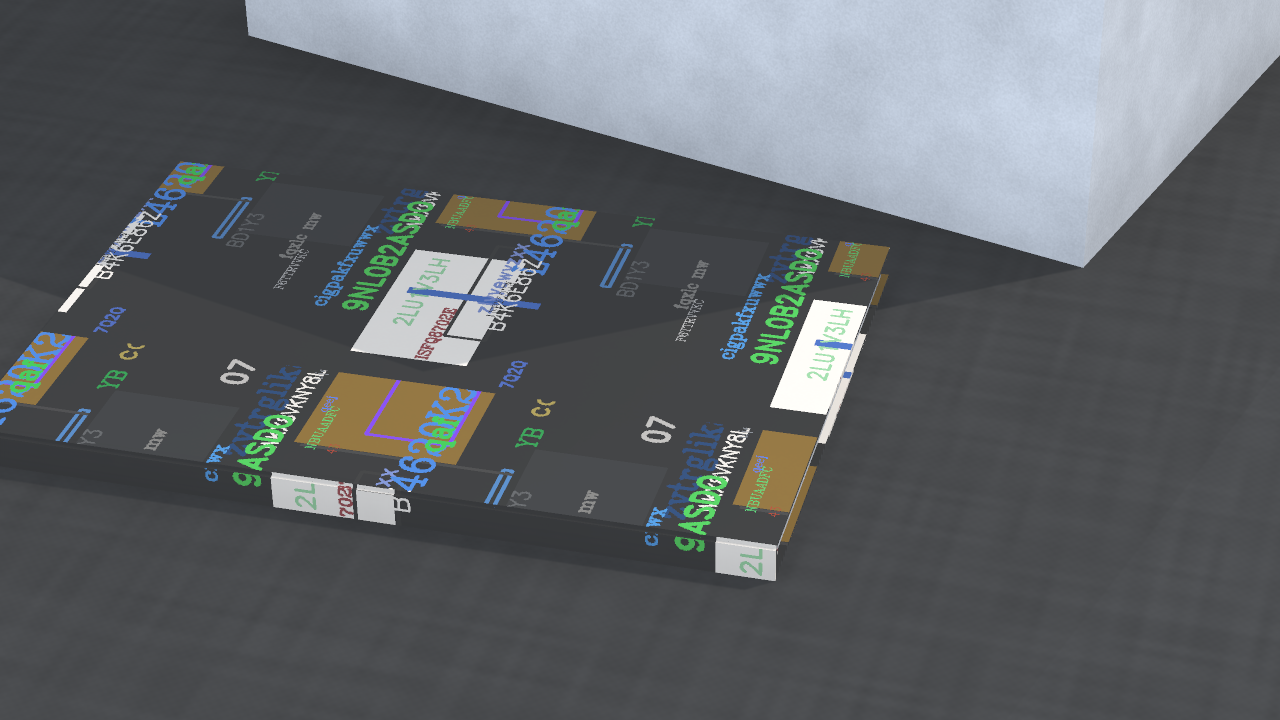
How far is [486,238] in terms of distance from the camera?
0.831 metres

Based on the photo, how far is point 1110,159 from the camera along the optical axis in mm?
827

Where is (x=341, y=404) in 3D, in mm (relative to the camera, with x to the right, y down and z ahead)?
(-78, 12, 760)

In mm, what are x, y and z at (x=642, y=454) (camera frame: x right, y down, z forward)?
(1, 24, 739)

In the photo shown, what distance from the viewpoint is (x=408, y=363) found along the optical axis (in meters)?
0.776

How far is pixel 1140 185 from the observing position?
0.857m

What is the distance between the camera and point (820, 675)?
2.228 ft

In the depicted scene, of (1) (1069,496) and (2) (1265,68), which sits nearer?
(1) (1069,496)

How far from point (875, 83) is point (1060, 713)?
23.9cm

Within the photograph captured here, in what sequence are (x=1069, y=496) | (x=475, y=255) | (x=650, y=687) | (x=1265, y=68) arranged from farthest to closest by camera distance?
(x=1265, y=68) → (x=475, y=255) → (x=1069, y=496) → (x=650, y=687)

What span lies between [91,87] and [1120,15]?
33.6 cm

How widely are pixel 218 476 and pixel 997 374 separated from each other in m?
0.210

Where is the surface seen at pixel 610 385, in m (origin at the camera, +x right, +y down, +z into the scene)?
(-0.008, 0.007, 0.766)

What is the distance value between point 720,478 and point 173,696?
14.7cm

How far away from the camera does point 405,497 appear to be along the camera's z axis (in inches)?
28.58

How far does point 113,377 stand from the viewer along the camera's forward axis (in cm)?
77.2

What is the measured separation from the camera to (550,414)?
0.754m

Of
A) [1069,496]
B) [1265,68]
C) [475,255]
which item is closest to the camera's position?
[1069,496]

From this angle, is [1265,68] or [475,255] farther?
[1265,68]

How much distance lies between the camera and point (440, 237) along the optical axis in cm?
83.2

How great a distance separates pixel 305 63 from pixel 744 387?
0.251 m

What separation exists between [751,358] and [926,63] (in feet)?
0.365
